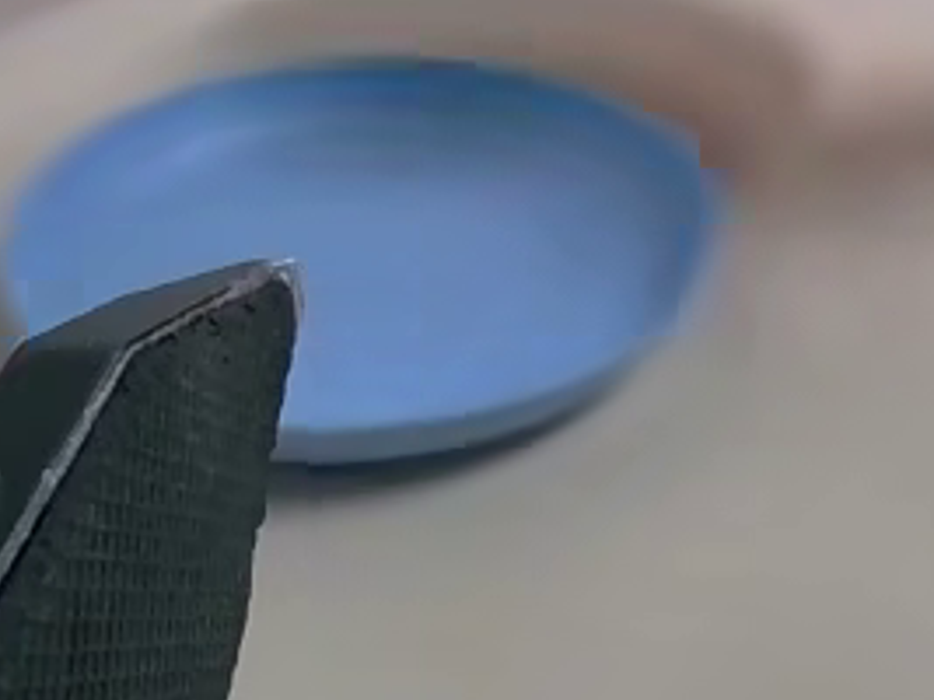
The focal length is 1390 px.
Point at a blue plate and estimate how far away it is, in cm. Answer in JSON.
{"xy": [498, 236], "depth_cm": 38.9}
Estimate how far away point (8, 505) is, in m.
0.066
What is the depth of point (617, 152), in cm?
41.5
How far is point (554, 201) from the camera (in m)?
0.405
